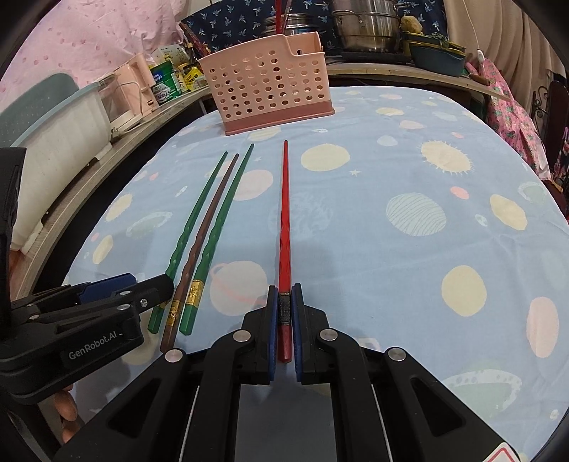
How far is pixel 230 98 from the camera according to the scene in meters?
0.287

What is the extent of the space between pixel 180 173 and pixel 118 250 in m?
0.137

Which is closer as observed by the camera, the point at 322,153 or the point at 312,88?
the point at 322,153

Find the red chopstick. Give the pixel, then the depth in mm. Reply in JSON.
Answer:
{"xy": [284, 213], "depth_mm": 174}

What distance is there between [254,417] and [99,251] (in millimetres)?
283

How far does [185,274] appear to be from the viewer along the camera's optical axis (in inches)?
6.10

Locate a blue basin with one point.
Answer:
(437,57)

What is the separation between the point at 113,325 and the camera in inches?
2.82

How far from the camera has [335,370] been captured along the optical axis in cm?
6.0

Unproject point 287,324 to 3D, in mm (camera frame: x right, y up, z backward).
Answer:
(1, -46, -112)

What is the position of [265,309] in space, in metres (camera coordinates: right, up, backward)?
(-0.009, -0.032, -0.095)

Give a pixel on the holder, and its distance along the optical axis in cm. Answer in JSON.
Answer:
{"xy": [267, 92], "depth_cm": 27.8}

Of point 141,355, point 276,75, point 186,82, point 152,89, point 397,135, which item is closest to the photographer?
point 141,355

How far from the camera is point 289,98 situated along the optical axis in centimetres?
28.6

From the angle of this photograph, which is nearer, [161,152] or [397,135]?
[397,135]

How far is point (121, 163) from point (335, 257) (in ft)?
1.485

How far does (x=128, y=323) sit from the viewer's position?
0.079m

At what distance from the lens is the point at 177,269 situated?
0.165m

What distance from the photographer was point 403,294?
0.369 ft

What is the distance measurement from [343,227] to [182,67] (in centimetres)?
117.0
